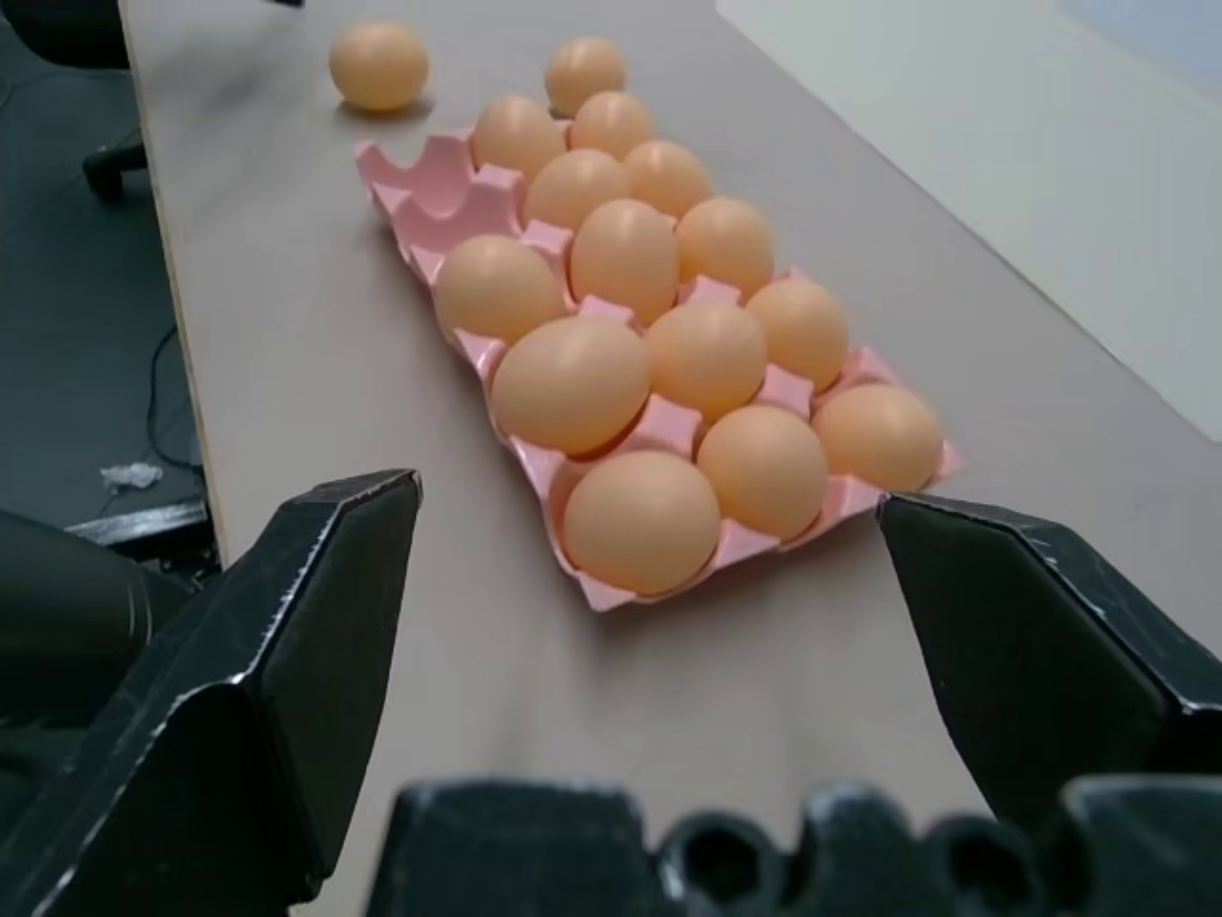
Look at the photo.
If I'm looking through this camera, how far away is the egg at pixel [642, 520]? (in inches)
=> 7.6 inches
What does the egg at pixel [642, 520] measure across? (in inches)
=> 1.6 inches
